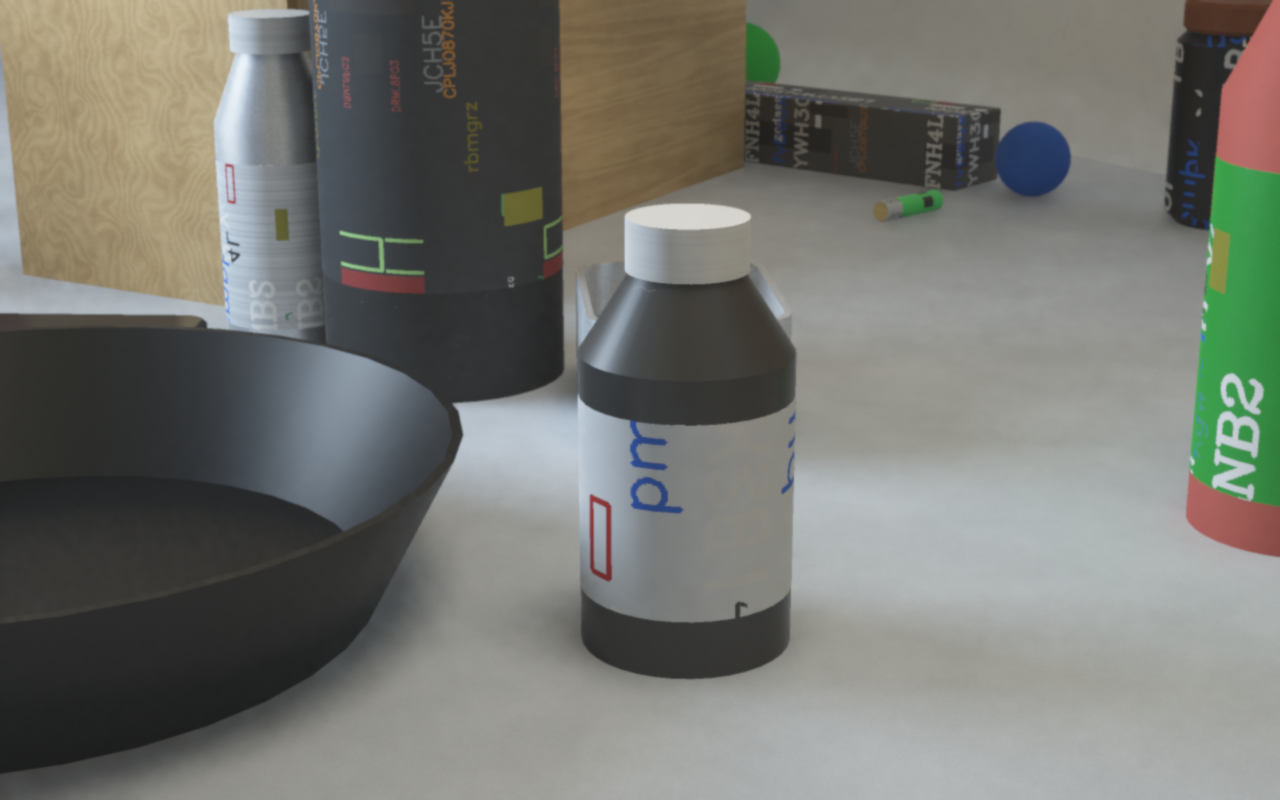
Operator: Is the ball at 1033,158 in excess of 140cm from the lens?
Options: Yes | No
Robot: No
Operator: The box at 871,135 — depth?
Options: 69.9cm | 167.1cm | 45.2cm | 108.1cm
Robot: 108.1cm
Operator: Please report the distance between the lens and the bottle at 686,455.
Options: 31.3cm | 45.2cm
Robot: 45.2cm
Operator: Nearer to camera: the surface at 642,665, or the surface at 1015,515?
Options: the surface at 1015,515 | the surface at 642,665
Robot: the surface at 642,665
